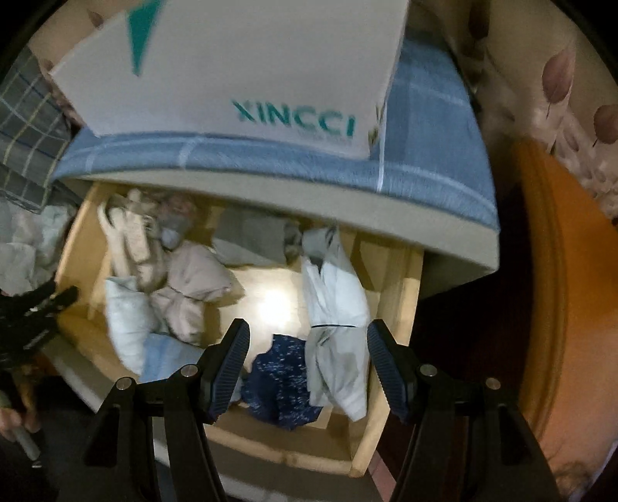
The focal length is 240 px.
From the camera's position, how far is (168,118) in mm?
107

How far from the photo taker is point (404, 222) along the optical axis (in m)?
0.112

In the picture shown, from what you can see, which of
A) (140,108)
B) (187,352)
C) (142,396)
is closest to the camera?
(142,396)

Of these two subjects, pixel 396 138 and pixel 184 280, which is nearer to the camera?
pixel 396 138

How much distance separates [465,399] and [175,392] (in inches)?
3.94

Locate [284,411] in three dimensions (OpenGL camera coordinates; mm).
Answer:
(-21, -131, -180)

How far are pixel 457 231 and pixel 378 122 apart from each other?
0.070m

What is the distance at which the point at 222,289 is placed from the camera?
205 millimetres

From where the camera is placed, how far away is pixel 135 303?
0.163 metres

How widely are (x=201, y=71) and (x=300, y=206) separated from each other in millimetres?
83

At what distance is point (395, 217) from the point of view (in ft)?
0.368

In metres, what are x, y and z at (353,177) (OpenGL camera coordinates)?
(0.023, 0.042, -0.112)

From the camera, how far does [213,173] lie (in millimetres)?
117

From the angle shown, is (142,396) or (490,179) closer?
(142,396)

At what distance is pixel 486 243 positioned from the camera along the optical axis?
0.109 meters

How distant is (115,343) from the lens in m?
0.151

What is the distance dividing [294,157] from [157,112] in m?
0.091
